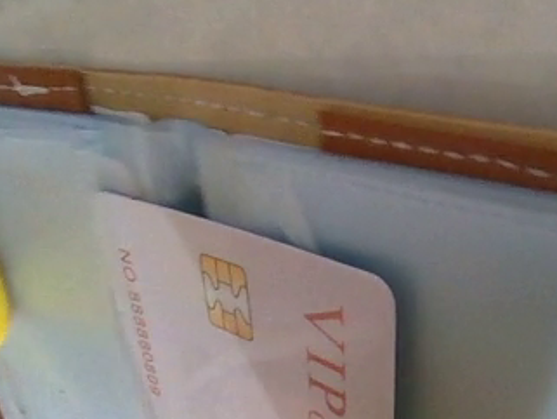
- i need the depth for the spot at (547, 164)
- About 0.067 metres.
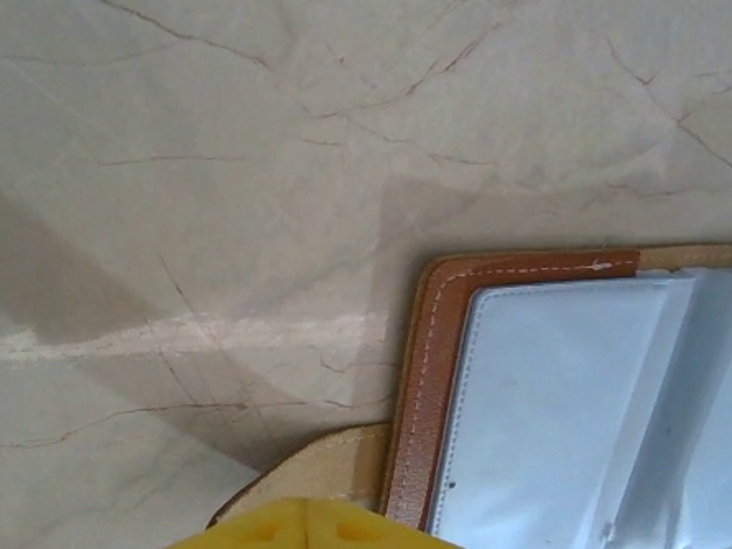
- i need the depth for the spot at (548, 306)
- About 0.144 metres.
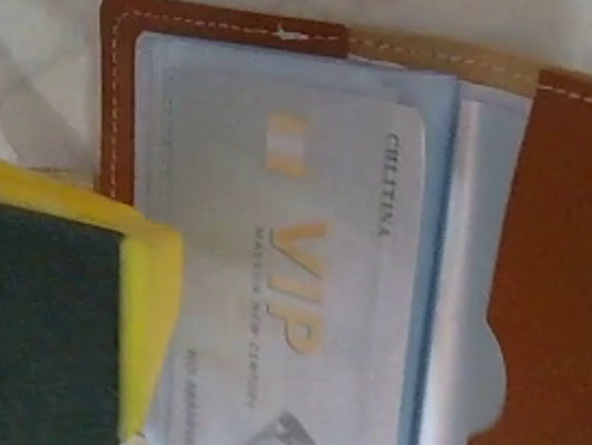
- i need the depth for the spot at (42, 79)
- About 0.204 metres.
